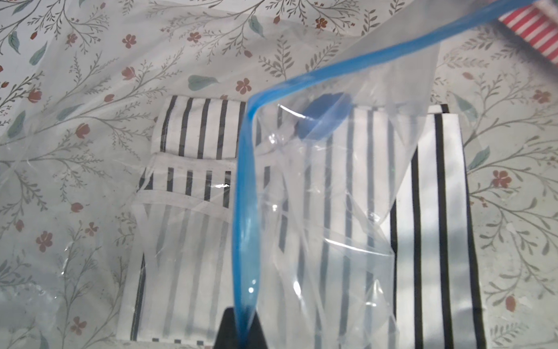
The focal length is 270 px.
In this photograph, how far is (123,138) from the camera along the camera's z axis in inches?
9.86

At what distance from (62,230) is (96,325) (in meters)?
0.086

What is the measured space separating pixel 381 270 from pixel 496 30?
257 millimetres

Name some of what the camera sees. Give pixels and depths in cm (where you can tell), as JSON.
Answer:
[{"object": "round blue valve cap", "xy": [323, 115]}, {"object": "folded black-and-white striped garment", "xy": [432, 249], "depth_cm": 24.7}]

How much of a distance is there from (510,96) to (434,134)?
0.087 metres

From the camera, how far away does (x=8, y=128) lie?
0.245m

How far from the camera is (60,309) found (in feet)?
0.689

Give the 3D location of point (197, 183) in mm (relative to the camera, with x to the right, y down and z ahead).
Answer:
(-77, 8, 244)

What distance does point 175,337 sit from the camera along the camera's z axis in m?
0.213

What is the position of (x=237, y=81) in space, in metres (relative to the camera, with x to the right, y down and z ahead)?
(-0.044, -0.091, 0.274)

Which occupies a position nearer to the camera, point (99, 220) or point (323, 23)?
point (99, 220)

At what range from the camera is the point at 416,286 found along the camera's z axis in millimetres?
239

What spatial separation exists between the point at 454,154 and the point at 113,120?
1.062 feet

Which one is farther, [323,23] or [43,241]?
[323,23]

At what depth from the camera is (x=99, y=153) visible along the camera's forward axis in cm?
24.5

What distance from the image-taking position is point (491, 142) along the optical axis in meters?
0.275

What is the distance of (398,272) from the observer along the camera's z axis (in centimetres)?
23.9
